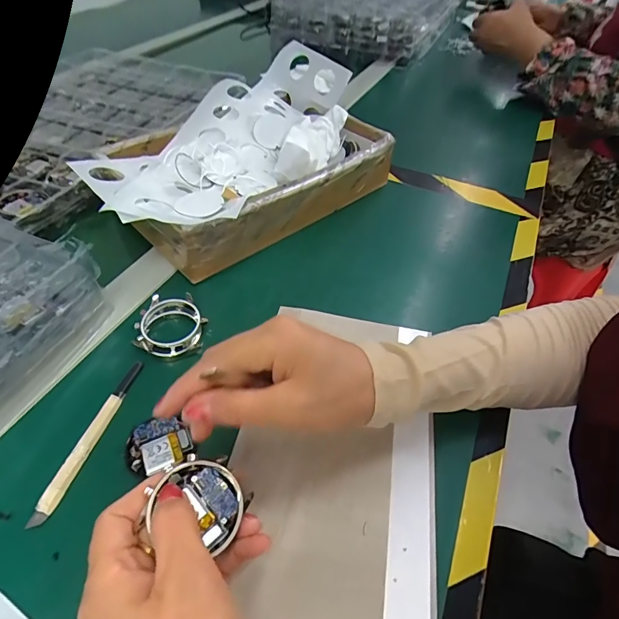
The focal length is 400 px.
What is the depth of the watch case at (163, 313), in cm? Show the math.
Edge pixels: (134, 324), (205, 324)
True size across the view ≈ 5.6 cm
Apparent size = 205 - 134 = 71 px
Distance = focal length * true size / apparent size = 400 * 5.6 / 71 = 31.5 cm
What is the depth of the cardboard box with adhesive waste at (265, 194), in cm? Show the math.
Edge pixels: (101, 209), (352, 74)
True size across the view ≈ 30.2 cm
Apparent size = sqrt((352 - 101)^2 + (209 - 74)^2) = 285 px
Distance = focal length * true size / apparent size = 400 * 30.2 / 285 = 42.4 cm
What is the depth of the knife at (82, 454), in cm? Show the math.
Edge pixels: (138, 362), (32, 528)
True size across the view ≈ 12.9 cm
Apparent size = sqrt((138 - 32)^2 + (528 - 362)^2) = 197 px
Distance = focal length * true size / apparent size = 400 * 12.9 / 197 = 26.2 cm
